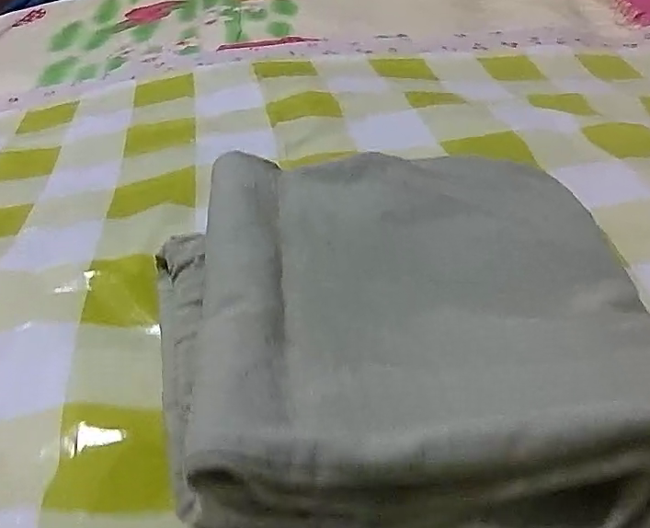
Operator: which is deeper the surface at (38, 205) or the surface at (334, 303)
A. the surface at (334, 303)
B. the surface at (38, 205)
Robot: B
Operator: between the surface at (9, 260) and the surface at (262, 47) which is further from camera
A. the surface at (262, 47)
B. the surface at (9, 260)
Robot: A
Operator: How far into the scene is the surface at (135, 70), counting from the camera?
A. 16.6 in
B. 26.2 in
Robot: B
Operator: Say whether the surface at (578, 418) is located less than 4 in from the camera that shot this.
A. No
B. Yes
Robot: A
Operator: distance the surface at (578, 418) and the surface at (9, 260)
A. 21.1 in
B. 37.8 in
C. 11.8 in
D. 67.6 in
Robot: C
